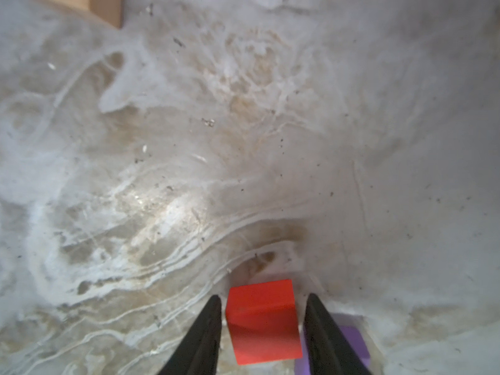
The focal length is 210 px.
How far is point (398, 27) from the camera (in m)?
0.073
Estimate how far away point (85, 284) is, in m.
0.103
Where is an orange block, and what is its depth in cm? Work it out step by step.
Position in the image: (261, 314)
Opposite edges: (228, 328), (297, 318)
Size in the image = √((297 − 228)² + (328 − 318)²) = 70 px
Actual size ≈ 2.8 cm
Depth = focal length × actual size / size in the image = 210 × 2.8 / 70 = 8.4 cm
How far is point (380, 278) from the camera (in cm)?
10.2
